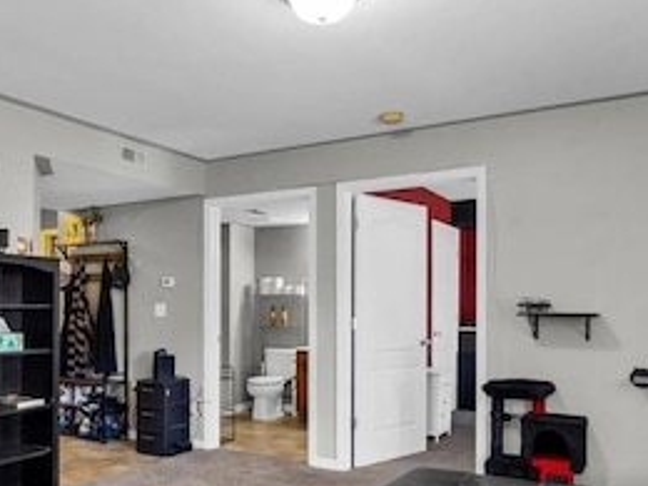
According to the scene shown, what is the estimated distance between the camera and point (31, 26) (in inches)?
115

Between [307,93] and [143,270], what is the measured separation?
2.76m

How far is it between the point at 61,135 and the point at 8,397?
1760 millimetres

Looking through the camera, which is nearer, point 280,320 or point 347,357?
point 347,357

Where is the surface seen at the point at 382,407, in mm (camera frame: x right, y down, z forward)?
(428, 1339, 5326)

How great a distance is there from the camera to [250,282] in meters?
7.92

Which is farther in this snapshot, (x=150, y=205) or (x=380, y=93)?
(x=150, y=205)

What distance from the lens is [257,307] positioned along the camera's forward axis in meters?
8.01

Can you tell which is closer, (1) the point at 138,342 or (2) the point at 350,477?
(2) the point at 350,477

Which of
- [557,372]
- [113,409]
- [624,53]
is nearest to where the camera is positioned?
[624,53]

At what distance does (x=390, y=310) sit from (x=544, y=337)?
1.29 metres

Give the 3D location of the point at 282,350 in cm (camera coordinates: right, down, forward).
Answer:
(-53, 129, 769)

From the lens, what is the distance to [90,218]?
634 centimetres

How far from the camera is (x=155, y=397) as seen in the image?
5.27 meters

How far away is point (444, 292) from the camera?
6840 mm

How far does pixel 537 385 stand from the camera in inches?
171

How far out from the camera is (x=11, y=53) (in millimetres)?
3211

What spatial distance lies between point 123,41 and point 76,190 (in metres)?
2.53

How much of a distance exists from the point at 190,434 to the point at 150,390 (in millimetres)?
599

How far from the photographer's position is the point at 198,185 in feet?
18.7

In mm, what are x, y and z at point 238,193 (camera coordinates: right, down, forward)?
(-775, -405, 5632)

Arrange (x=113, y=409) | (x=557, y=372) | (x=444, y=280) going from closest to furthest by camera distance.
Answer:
(x=557, y=372), (x=113, y=409), (x=444, y=280)

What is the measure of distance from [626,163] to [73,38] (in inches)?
130
